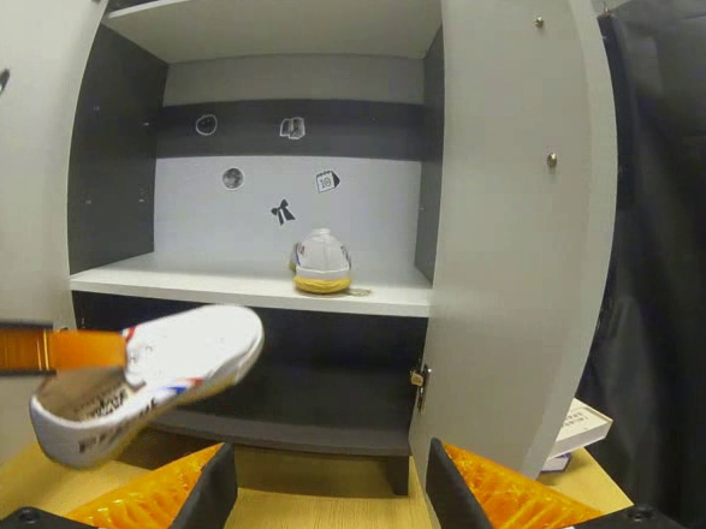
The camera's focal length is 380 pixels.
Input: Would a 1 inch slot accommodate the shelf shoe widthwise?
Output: No
